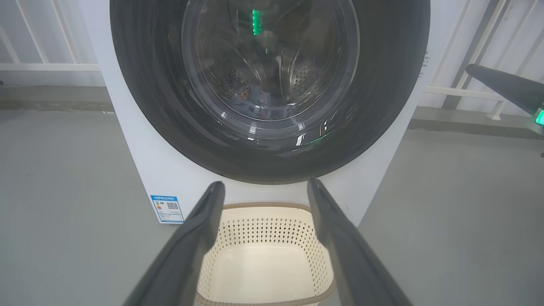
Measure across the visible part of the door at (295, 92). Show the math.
Real span: about 45.6 cm
Opposite edges: (130, 92), (410, 92)
Span in the image = 410 - 130 = 280 px
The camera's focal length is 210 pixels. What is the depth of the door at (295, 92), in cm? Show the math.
Distance from the camera = focal length * real span / span in the image = 210 * 45.6 / 280 = 34.2 cm
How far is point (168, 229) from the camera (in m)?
0.567
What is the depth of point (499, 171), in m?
0.909
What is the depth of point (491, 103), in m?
1.328
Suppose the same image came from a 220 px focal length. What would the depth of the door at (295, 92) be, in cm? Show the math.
Distance from the camera = focal length * real span / span in the image = 220 * 45.6 / 280 = 35.8 cm
